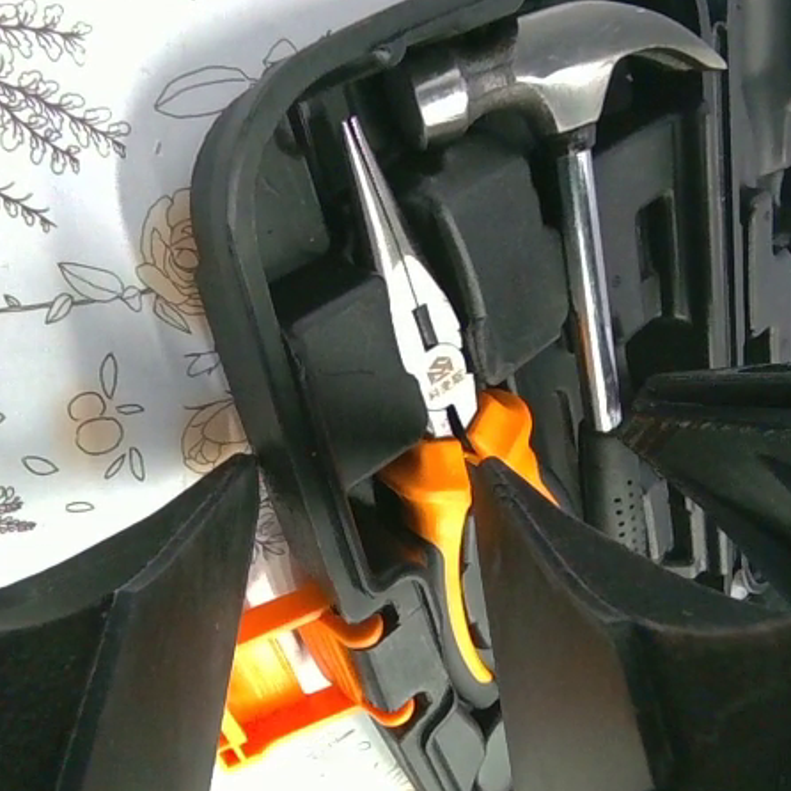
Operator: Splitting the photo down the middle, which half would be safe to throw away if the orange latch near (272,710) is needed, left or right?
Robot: right
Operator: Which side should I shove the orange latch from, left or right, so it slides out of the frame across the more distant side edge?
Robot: left
